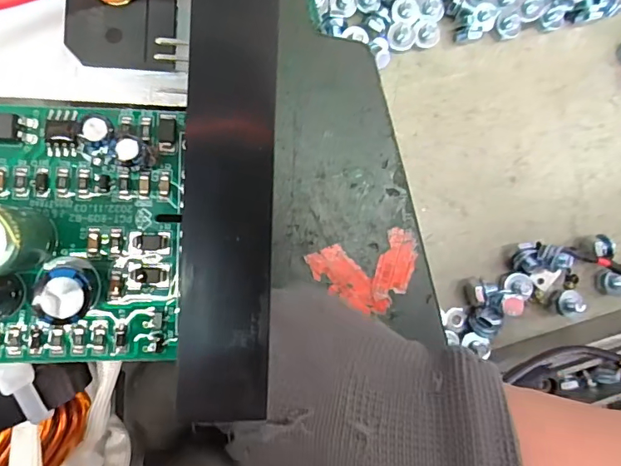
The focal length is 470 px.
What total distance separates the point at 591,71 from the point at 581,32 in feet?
0.098

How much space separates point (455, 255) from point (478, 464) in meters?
0.227

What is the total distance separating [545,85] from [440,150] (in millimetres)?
95

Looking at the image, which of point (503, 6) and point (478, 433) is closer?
point (478, 433)

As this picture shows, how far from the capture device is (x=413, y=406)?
13.8cm

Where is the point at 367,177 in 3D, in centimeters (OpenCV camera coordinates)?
(2.8, -2.8, 23.8)

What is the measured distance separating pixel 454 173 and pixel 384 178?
124mm

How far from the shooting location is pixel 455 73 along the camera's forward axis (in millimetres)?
343

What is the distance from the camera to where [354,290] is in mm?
238

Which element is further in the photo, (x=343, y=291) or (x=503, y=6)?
(x=503, y=6)

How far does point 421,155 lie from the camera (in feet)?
1.109

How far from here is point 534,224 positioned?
0.352 metres

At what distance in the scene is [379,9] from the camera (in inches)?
12.62

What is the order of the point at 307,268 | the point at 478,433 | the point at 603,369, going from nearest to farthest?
1. the point at 478,433
2. the point at 307,268
3. the point at 603,369

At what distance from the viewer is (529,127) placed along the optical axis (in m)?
0.355

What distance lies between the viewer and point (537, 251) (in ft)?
1.101

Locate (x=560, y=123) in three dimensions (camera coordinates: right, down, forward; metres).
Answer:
(0.182, -0.081, 0.359)

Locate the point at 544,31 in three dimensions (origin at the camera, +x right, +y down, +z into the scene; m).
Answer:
(0.171, -0.149, 0.354)

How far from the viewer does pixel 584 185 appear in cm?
36.4

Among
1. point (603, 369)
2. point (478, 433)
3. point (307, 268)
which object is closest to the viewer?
point (478, 433)

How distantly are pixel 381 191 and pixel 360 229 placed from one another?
0.022 metres

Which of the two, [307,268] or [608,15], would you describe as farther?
[608,15]

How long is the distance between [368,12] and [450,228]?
16.1 centimetres
